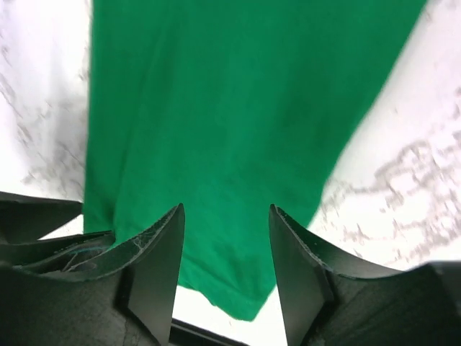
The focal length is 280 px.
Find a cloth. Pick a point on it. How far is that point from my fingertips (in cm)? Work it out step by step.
Where the fingertips would meet: at (225, 213), depth ~ 14.9 cm
Cloth: at (239, 111), depth ~ 17.6 cm
Forward = object depth - fingertip depth = 17.6 - 14.9 = 2.7 cm
Right of the fingertips ~ 0.8 cm
Down from the fingertips ~ -6.0 cm
Total distance = sqrt(forward**2 + right**2 + down**2) = sqrt(2.7**2 + 0.8**2 + (-6.0)**2) = 6.6 cm
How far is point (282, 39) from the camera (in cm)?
15.8
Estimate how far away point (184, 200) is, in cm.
20.6
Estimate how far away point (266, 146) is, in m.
0.18
